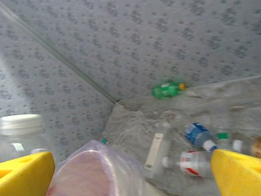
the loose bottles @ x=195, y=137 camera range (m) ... 0.47
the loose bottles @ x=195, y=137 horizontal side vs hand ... right
